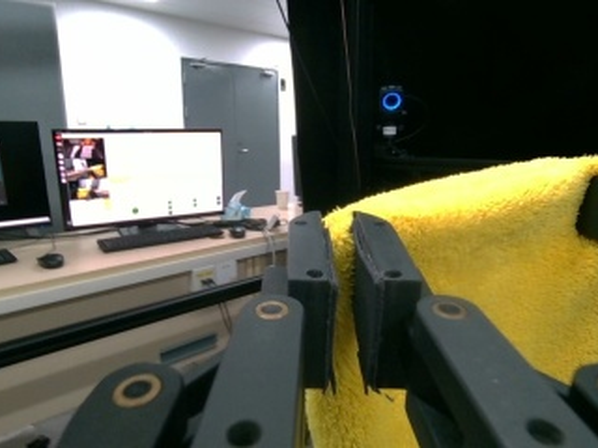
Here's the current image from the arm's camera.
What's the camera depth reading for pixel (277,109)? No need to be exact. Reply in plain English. Pixel (277,109) has a depth from the camera of 5.5 m.
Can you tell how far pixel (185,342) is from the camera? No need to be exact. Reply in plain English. The distance from the camera to pixel (185,342) is 1.4 m.
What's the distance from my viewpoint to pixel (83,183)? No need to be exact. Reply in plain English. The camera sees pixel (83,183) at a depth of 1.4 m.
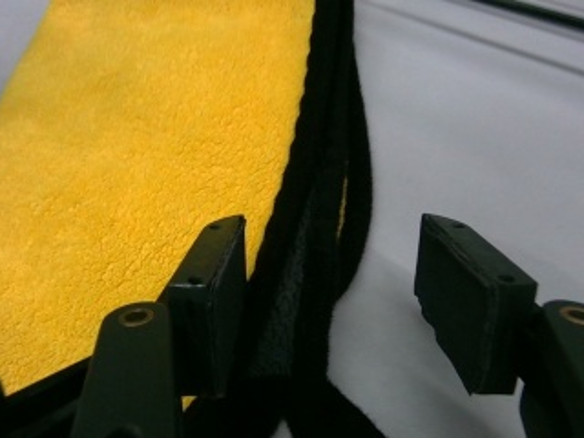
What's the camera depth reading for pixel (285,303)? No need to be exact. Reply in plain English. Pixel (285,303) has a depth from the camera of 0.1 m.
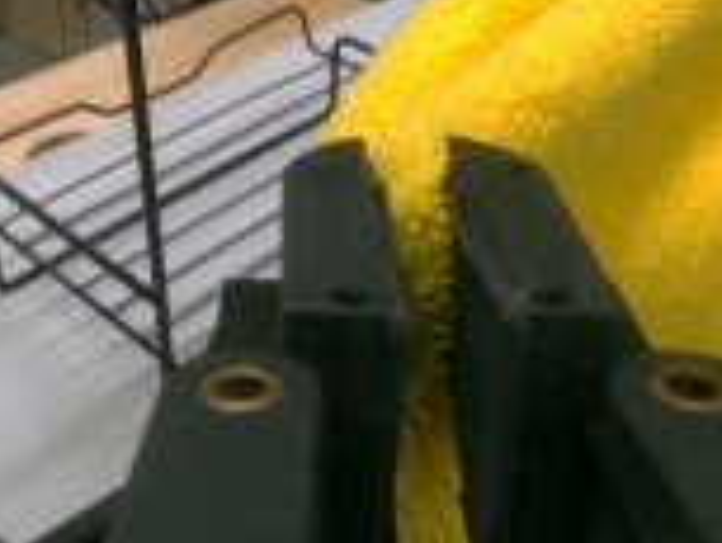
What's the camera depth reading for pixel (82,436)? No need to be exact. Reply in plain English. Pixel (82,436) has a depth from the camera of 0.3 m.
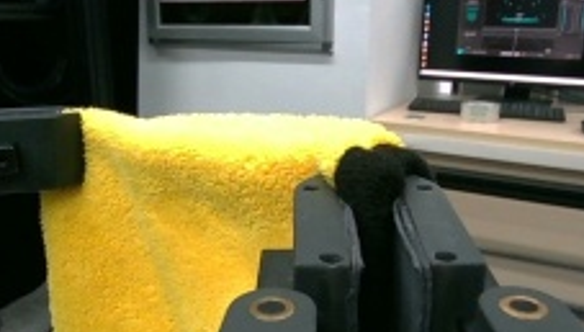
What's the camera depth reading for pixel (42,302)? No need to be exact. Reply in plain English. Pixel (42,302) has a depth from the camera of 2.0 m.
